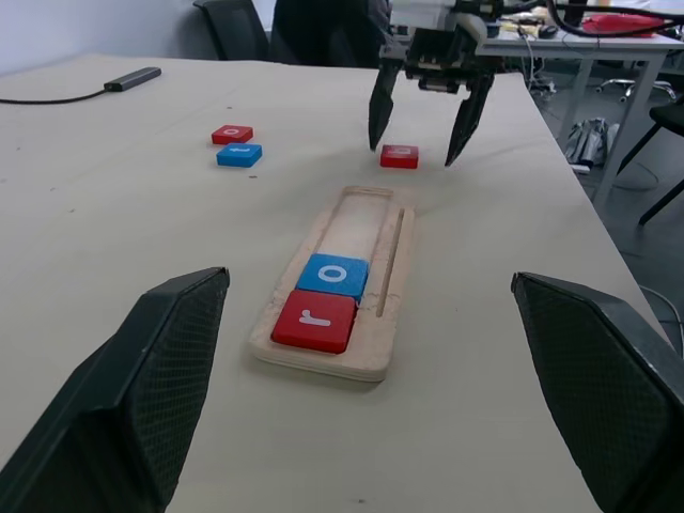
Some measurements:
In this photo, of the surface at [68, 190] and the surface at [343, 405], the more distant one is the surface at [68, 190].
The estimated depth of the surface at [189, 368] from the camera is 7.8 centimeters.
Of the surface at [436, 340] and the surface at [140, 438], the lower depth value goes to the surface at [140, 438].
From where the picture was taken, the surface at [182, 154] is about 41.3 centimeters away.
Along the camera's viewing axis, the surface at [185, 167] is 38.9 centimeters out.
The actual distance between the surface at [140, 438] and the surface at [182, 154] is close to 39.7 centimeters.
The distance of the surface at [189, 368] from the surface at [343, 405] is about 11.8 centimeters.
